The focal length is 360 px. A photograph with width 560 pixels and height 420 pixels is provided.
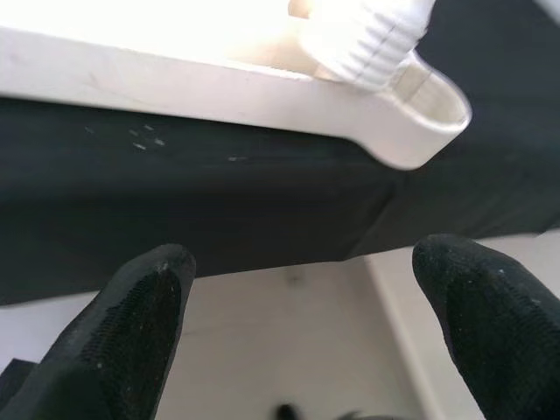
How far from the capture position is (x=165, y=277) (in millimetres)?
81

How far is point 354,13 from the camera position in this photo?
15.2 cm

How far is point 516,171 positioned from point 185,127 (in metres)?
0.284

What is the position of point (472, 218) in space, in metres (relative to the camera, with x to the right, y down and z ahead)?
(0.175, 0.008, 0.330)

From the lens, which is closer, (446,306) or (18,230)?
(446,306)

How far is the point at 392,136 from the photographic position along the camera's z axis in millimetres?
220

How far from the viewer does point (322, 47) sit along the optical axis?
17.1cm

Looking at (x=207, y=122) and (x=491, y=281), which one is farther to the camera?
(x=207, y=122)

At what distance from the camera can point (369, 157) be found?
0.238m

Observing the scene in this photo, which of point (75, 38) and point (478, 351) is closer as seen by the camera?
point (478, 351)

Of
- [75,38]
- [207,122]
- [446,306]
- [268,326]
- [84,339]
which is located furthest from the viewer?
[268,326]

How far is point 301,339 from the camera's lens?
89.9 cm

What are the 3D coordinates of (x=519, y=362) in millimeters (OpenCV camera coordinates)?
(42, 27, 64)

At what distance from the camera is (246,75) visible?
179 mm

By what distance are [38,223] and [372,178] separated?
0.655ft

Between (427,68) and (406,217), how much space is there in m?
0.115

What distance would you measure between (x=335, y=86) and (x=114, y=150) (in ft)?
0.384

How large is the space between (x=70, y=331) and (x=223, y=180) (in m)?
0.146

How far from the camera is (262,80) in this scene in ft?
0.598

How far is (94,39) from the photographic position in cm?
15.4

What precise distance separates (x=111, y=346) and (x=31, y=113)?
15.3 cm

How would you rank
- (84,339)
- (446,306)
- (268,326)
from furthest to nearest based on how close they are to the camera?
(268,326)
(446,306)
(84,339)

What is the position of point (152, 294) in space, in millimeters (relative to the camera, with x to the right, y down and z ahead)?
(-27, 18, 75)
